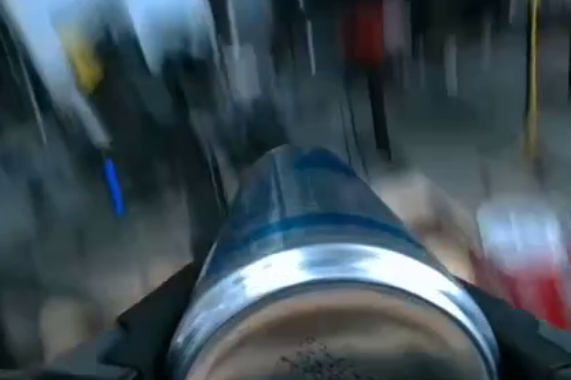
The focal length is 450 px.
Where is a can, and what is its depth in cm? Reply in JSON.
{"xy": [334, 350], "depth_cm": 6.5}
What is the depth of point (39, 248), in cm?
251.7
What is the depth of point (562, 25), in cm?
322.1
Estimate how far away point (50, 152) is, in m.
2.937
